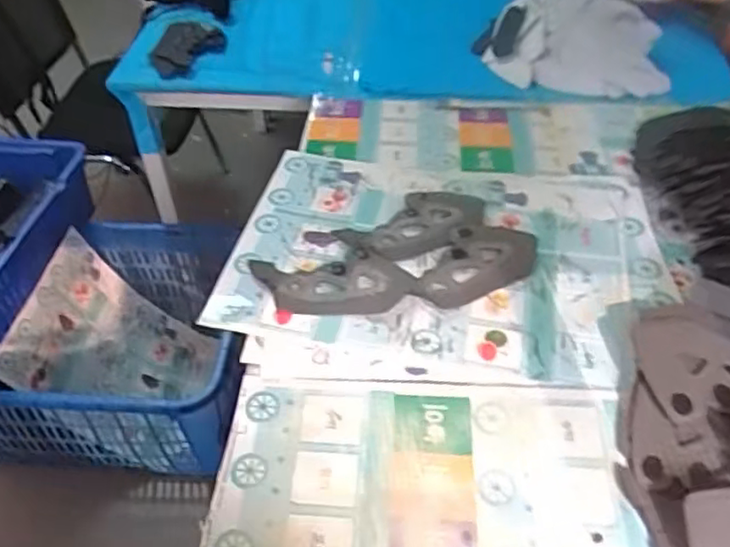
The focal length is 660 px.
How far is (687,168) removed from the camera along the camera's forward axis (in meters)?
1.04

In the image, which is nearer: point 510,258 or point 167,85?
point 510,258

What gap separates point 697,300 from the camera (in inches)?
31.40

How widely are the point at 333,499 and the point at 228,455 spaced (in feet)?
0.43

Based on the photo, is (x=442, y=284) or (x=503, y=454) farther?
(x=442, y=284)

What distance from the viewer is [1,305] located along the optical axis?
132.6cm

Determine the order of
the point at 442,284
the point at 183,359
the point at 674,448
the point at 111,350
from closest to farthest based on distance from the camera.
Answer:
the point at 674,448 < the point at 442,284 < the point at 111,350 < the point at 183,359

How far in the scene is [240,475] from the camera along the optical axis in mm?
703

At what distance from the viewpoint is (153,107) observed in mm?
1414

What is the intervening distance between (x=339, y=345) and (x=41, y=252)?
3.120 ft

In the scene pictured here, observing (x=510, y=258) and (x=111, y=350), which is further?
(x=111, y=350)

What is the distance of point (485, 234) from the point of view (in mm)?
974

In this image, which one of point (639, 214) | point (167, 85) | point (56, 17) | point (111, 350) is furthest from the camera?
point (56, 17)

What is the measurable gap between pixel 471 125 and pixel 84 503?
1.22 metres

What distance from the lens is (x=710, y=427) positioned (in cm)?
69.4

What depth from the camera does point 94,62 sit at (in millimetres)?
2132

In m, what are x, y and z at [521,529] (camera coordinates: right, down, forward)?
(0.156, 0.256, 0.664)

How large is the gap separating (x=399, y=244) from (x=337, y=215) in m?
0.11

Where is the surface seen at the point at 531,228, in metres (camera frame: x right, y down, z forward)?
(0.249, -0.068, 0.996)

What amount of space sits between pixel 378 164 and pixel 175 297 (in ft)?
2.88

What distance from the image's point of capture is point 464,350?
82.2 centimetres

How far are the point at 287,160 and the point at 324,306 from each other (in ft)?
1.09

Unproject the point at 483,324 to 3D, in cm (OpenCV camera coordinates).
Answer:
(15.3, 6.6, 85.5)
